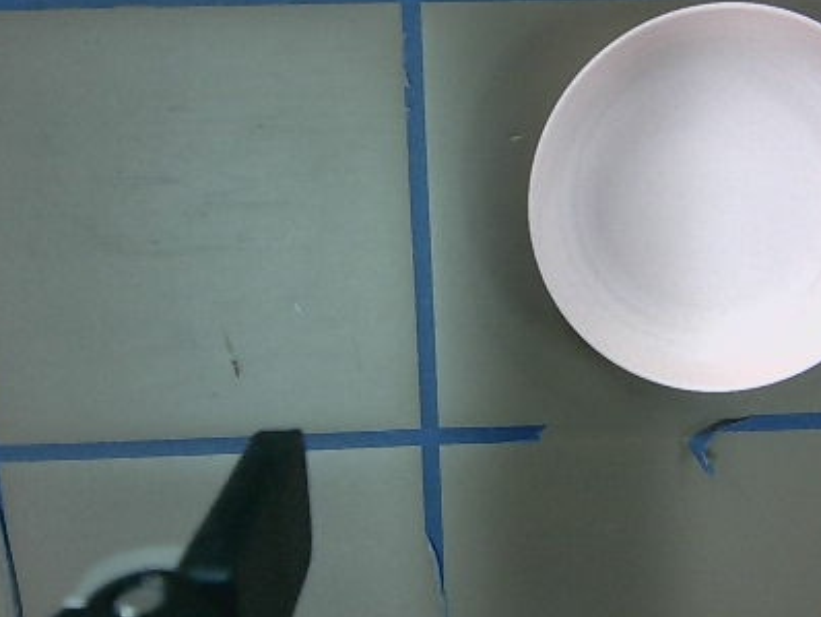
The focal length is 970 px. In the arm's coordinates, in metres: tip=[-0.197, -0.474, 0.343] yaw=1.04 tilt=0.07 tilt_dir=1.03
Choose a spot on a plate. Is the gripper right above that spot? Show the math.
Plate: at (727, 199)
Spot straight below the gripper: (517, 156)
Gap right in the image: about 0.107 m
Gap up in the image: about -0.024 m
Image right, in the arm's axes = (cos(yaw), sin(yaw)) = (cos(1.04), sin(1.04)) = (0.506, 0.862)
Image up, in the arm's axes = (-sin(yaw), cos(yaw)) = (-0.862, 0.506)
Move = gap right * image right + gap up * image up = 0.107 * (0.506, 0.862) + (-0.024) * (-0.862, 0.506) = (0.075, 0.080) m
New position = tip + move = (-0.197, -0.474) + (0.075, 0.080) = (-0.122, -0.394) m
Distance to move = sqrt(0.075^2 + 0.080^2) = 0.110 m
Lined up (within 0.02 m)? 0.110 >= 0.02, so no
